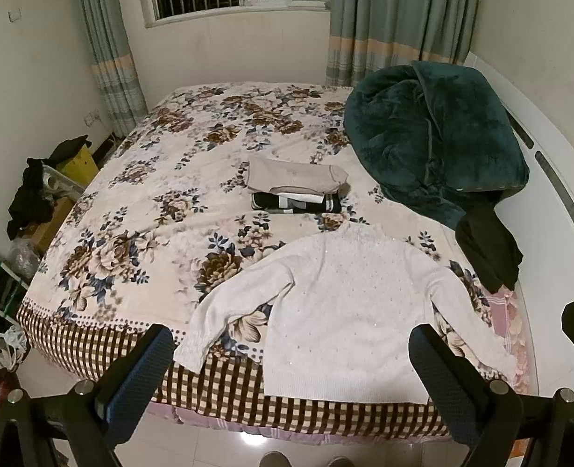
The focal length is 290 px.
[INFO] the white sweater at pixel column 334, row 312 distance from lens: 708 mm
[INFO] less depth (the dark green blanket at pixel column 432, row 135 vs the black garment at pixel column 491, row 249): The black garment
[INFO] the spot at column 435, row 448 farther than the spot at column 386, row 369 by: 164 mm
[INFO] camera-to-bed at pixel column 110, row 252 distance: 834 mm
